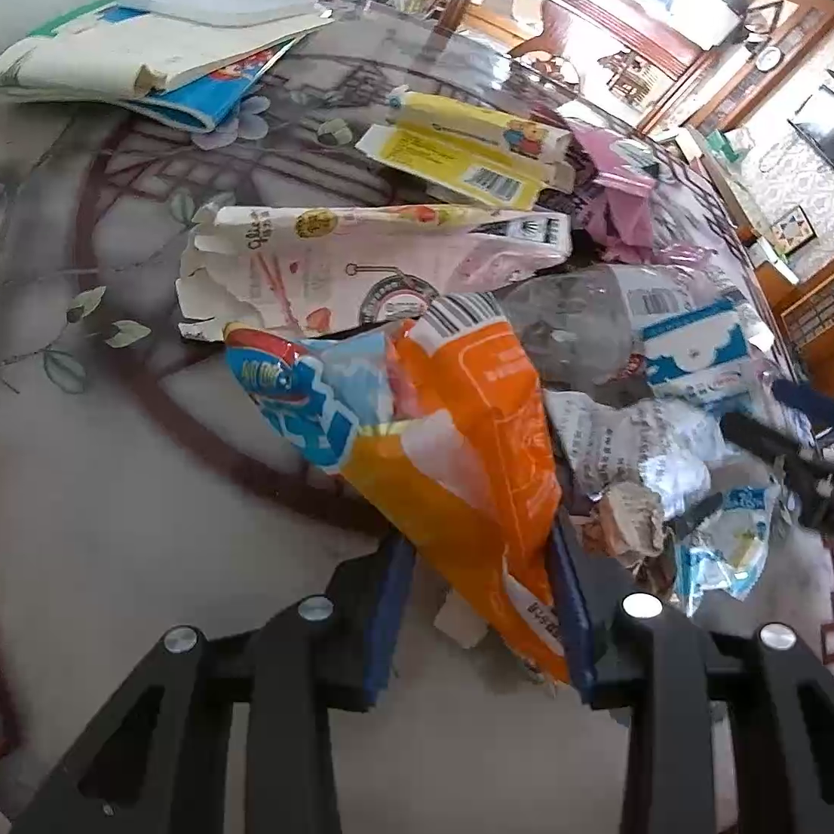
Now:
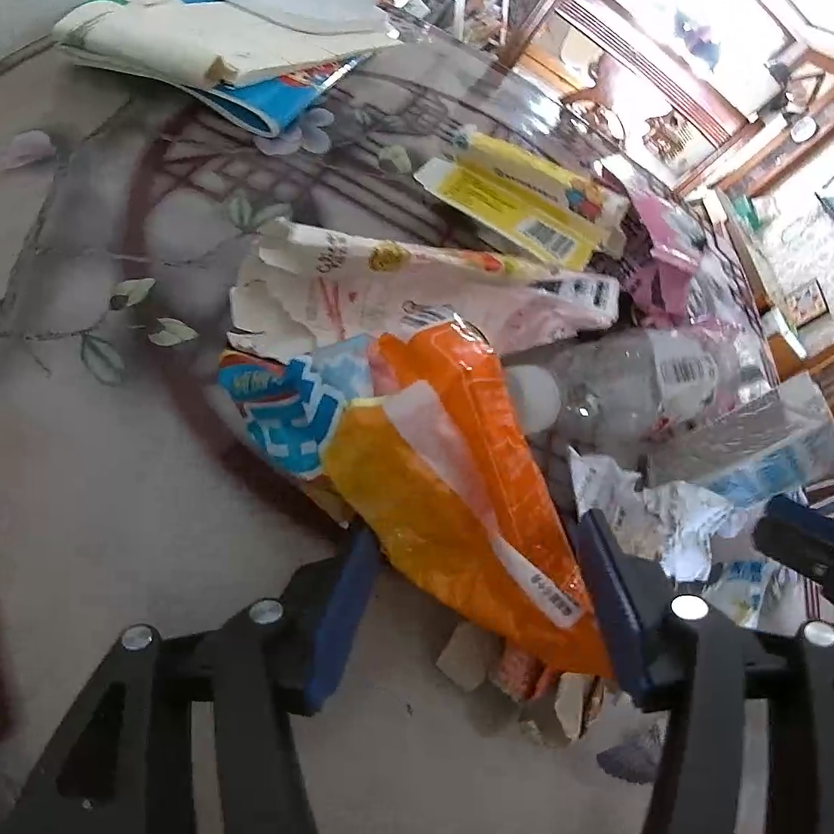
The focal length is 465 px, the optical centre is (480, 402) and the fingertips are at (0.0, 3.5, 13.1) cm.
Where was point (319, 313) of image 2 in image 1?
[263, 289]
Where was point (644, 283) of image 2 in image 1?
[596, 214]
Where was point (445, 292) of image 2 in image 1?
[385, 250]
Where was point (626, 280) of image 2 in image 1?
[577, 214]
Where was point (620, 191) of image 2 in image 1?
[560, 125]
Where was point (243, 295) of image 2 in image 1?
[190, 285]
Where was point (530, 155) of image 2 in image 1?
[472, 107]
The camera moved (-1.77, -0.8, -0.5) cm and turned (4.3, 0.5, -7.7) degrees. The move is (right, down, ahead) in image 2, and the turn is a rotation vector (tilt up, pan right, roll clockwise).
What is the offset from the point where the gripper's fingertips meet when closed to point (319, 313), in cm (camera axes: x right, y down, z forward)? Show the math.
Match in image 1: (263, 289)
Lens distortion: too large to triangulate
Depth ≈ 17.3 cm
Right of the camera ≈ -6.4 cm
Down from the camera ≈ -3.5 cm
Offset = (right, down, depth) − fingertips = (-6.4, -3.5, 17.3) − (0.0, 3.5, 13.1) = (-6.4, -7.0, 4.2) cm
Between the fingers? no
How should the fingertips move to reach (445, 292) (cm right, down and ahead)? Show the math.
Match in image 1: (385, 250)
Lens distortion: small
Without the rotation = (385, 250) rotated by (-4.3, -0.5, 7.7) degrees = (401, 276)
Shift in x = 401 − 445 = -44 px
Pixels from centre = 401 − 480 = -79 px
Depth = (focal length × move right − pixels from centre × move ahead) ÷ shift = (465 × (-1.77) − (-79) × (-0.5)) ÷ (-44) = (-823.05 − 39.5) ÷ (-44) = -862.55 ÷ (-44) = 19.6 cm
Right of the camera = (x − centre x) × depth ÷ focal length = (445 − 480) × 19.6 ÷ 465 = -1.5 cm
Down from the camera = (y − centre y) × depth ÷ focal length = (292 − 402) × 19.6 ÷ 465 = -4.6 cm
Offset = (right, down, depth) − fingertips = (-1.5, -4.6, 19.6) − (0.0, 3.5, 13.1) = (-1.5, -8.1, 6.5) cm
Between the fingers? no
